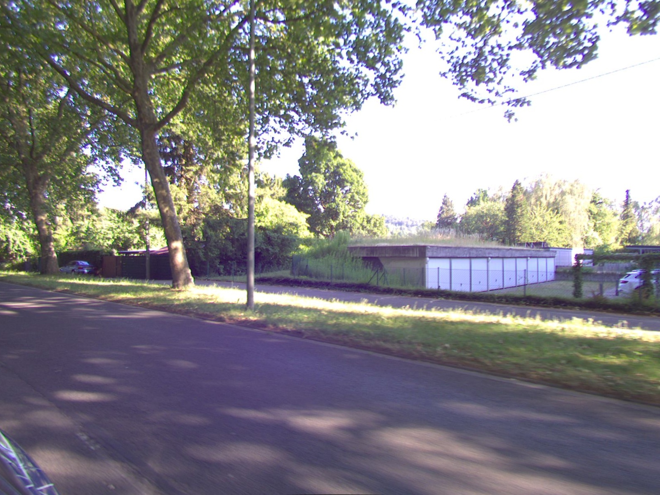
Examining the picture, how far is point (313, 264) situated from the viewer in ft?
73.3

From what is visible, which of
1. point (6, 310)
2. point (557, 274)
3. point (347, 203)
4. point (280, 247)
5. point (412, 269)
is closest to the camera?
point (6, 310)

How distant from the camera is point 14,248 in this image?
1868 inches

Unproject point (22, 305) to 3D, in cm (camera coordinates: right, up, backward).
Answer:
(-902, -166, -1226)

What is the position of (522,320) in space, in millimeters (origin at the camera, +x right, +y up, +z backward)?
(4299, -1588, -9132)

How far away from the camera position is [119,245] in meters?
42.1

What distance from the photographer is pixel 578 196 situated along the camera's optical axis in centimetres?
6816

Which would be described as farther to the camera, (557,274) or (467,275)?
(557,274)

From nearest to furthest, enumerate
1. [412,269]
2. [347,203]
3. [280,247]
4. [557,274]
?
1. [412,269]
2. [280,247]
3. [557,274]
4. [347,203]

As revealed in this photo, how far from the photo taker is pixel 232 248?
90.4 feet

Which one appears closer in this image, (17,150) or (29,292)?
(29,292)

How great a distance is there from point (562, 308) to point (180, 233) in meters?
12.6

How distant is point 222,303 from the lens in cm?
1120

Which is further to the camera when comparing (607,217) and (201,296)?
(607,217)

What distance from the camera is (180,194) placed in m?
25.5

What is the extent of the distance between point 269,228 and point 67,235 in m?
32.0

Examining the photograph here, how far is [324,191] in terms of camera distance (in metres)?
47.9

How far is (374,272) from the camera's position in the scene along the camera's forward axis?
19.2 metres

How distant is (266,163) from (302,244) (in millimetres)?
8042

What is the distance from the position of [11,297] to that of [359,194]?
34.5 meters

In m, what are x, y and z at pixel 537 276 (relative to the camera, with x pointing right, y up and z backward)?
(17.60, -2.37, -34.63)

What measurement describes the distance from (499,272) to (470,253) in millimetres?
5181

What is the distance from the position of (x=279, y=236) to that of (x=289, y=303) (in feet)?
63.5
